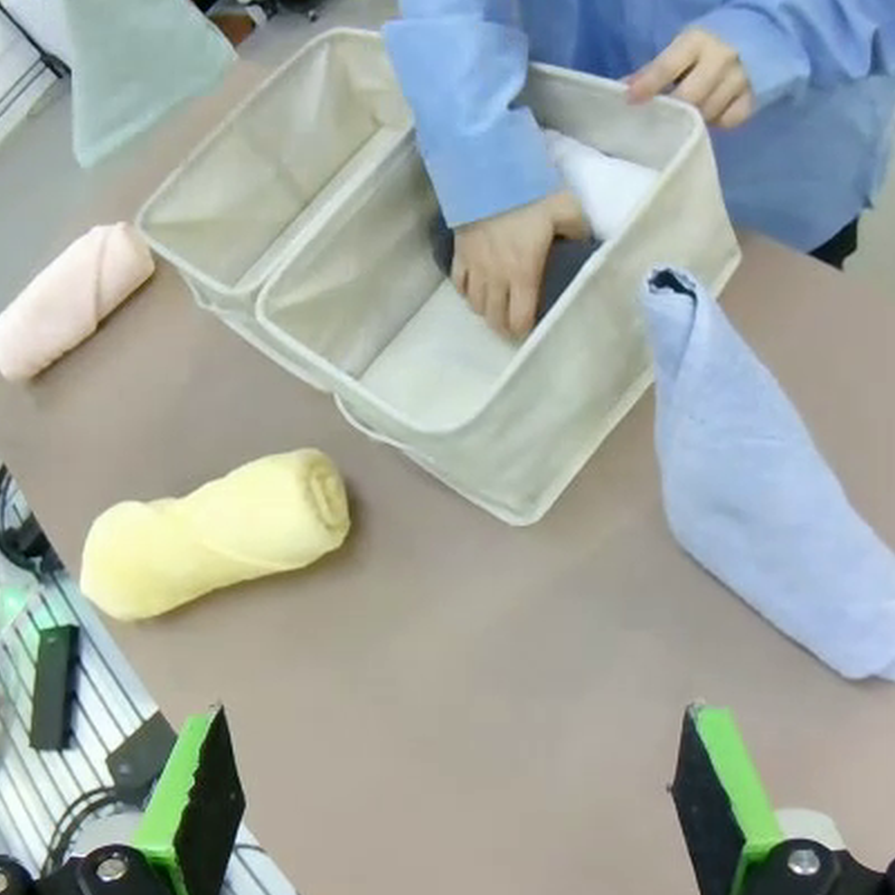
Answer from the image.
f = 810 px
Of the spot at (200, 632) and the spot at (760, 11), the spot at (200, 632) is lower.
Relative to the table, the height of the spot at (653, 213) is 5.2in.
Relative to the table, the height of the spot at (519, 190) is 4.6in.
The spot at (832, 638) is 1.6in above the table.
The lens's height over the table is 19.8in.
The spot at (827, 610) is 2.1in above the table.
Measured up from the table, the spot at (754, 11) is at 6.4in.
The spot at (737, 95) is 5.4in above the table.
